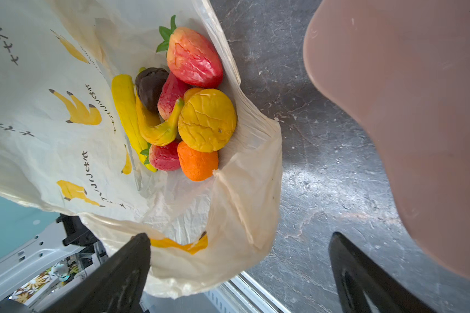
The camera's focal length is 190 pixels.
Prompt: Would the wrinkled yellow round fruit at (208,116) remain out ahead of the end effector after it moves 0.05 m forward? (yes/no)
Response: Yes

Prompt: Compute the x-y correction (tool frame, no approach) needed to point the gripper at the wrinkled yellow round fruit at (208,116).
Response: 0.03 m left, 0.02 m up

